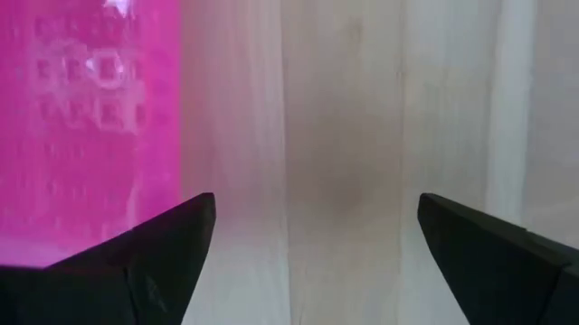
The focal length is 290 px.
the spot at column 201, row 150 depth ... 13 centimeters
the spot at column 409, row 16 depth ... 11 centimeters
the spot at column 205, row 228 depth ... 10 centimeters
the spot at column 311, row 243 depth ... 12 centimeters
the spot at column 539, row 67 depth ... 11 centimeters
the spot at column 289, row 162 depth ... 12 centimeters
